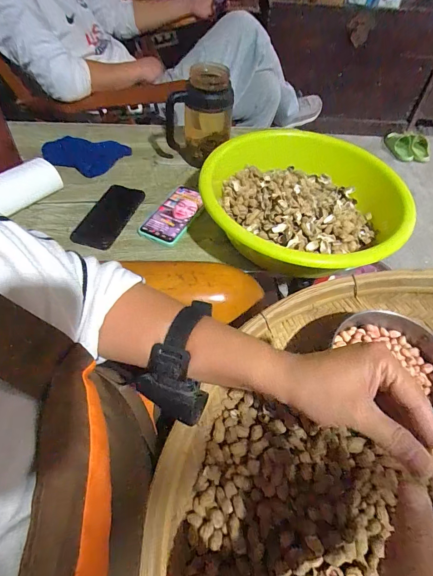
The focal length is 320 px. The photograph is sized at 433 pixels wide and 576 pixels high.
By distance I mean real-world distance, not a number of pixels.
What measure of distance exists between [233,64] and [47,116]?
1.828ft

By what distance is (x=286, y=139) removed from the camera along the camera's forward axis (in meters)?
0.618

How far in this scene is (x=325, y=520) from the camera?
1.130 feet

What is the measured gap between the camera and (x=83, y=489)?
0.678ft

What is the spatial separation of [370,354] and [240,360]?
3.90 inches

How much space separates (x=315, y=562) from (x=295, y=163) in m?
0.614

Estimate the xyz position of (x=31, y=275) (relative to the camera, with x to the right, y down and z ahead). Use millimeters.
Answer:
(-135, -10, 237)

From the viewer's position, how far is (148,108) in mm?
803

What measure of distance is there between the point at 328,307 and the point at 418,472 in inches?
9.20

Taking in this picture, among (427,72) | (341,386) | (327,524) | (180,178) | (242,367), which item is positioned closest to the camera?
(341,386)

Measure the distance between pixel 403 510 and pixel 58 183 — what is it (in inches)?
27.46

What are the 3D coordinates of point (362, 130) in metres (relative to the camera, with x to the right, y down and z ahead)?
(0.888, -0.966, 1.925)

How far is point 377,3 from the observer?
4.656ft

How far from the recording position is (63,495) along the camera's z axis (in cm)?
19.1

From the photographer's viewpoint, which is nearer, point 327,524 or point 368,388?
point 368,388

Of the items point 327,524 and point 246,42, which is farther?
point 246,42

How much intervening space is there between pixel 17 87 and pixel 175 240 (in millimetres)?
684

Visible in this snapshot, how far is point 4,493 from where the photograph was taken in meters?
0.170

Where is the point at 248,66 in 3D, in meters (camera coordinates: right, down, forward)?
(0.098, -0.683, 0.959)

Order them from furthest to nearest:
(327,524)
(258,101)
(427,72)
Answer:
1. (427,72)
2. (258,101)
3. (327,524)

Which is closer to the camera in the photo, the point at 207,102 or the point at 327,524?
the point at 327,524

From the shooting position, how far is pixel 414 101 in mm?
1799

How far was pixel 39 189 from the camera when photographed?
636 millimetres
